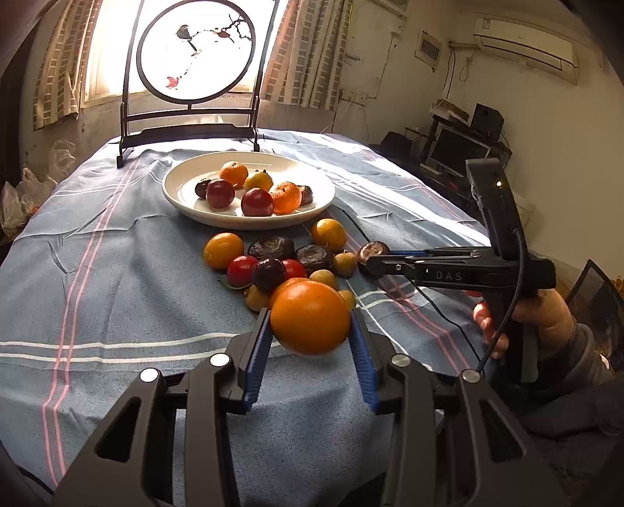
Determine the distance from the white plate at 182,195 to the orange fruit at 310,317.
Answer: approximately 28.7 cm
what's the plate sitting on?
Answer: a blue cloth with pink and white stripes
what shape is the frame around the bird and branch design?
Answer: round, like a ring
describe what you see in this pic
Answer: A black gripper with blue pads is at an orange fruit in front of a pile of small fruits and mushroom-like pieces, with a plate of more behind and a hand holding a second gripper on the right.
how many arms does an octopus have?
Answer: eight
